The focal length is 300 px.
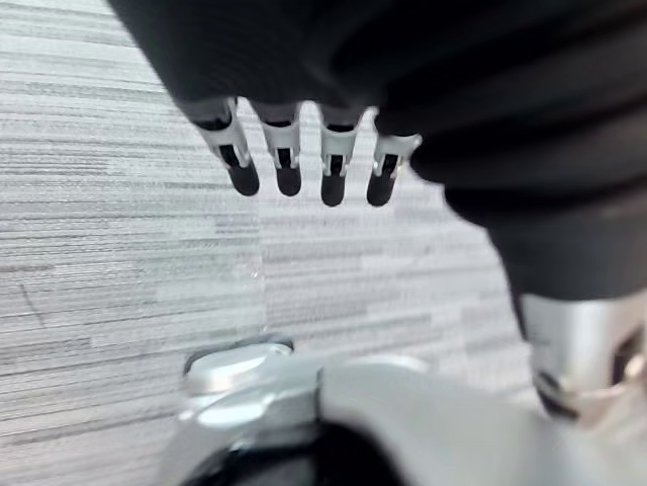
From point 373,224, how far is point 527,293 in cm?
58.2

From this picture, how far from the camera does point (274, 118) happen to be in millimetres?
121

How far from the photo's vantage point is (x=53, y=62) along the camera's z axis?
508 millimetres

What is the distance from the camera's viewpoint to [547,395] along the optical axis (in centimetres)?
10.5

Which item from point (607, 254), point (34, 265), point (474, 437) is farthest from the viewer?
point (34, 265)

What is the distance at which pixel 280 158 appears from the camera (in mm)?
162

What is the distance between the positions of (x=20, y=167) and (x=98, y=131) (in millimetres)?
125

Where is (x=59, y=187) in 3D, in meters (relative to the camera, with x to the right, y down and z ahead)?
(-0.439, -0.104, 0.490)

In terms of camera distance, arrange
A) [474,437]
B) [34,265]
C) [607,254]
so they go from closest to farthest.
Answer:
[607,254]
[474,437]
[34,265]

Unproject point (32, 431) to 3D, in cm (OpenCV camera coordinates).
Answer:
(-43.3, 25.8, 43.5)

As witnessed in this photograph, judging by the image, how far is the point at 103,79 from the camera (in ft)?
1.751

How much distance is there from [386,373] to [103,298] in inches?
18.97

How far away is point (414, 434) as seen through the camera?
0.591ft

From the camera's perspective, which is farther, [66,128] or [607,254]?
[66,128]

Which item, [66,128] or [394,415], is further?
[66,128]

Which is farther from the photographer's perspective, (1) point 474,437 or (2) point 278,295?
(2) point 278,295

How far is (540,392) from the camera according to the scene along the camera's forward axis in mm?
108

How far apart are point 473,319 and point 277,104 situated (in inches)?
29.60

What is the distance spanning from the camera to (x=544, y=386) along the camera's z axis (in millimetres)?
102

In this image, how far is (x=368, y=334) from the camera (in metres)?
0.623

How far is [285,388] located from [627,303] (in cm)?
27.6

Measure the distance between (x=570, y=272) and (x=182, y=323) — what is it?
0.556 meters

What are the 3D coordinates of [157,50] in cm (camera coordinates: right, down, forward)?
(-3.6, -4.1, 6.2)
